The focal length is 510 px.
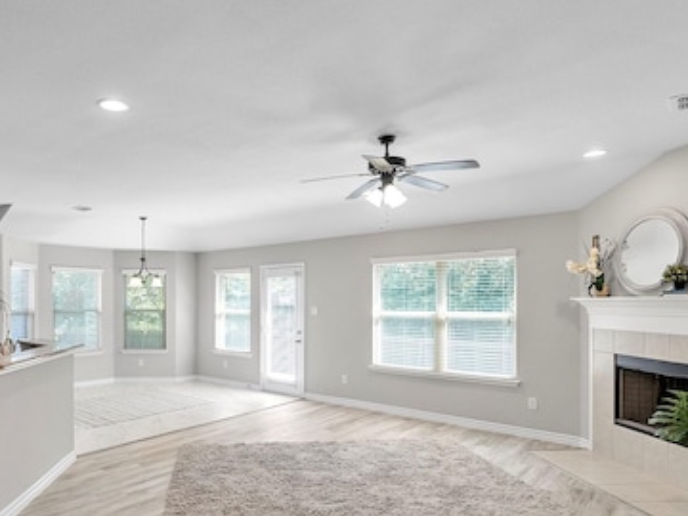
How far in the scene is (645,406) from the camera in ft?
15.9

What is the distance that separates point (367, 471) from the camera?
4.42 m

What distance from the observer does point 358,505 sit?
3643 mm

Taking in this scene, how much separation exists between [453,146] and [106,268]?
6.59 meters

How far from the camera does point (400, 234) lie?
6819mm

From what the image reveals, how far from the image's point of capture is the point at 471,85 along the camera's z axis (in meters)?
2.98

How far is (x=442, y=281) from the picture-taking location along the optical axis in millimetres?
6493

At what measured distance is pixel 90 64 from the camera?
8.01ft

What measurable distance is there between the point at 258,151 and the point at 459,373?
374cm

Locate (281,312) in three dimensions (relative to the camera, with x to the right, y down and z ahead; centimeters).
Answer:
(-104, 89, 809)

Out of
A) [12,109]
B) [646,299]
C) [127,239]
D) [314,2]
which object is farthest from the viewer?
[127,239]

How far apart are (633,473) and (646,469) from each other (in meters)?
0.10

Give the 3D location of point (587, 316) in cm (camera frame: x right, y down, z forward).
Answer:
(235, 61, 556)

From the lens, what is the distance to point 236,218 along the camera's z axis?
7.05 m

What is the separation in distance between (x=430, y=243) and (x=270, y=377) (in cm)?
342

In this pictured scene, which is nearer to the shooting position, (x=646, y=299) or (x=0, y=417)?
(x=0, y=417)

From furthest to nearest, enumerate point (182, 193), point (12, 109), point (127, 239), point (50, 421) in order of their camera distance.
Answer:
1. point (127, 239)
2. point (182, 193)
3. point (50, 421)
4. point (12, 109)

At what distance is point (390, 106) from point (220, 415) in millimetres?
4644

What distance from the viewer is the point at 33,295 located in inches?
287

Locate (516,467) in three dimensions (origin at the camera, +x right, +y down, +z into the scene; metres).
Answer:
(1.48, 1.87, 4.74)

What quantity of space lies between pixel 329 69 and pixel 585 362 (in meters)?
4.27

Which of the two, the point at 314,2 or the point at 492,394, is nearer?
the point at 314,2

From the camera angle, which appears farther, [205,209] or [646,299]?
[205,209]
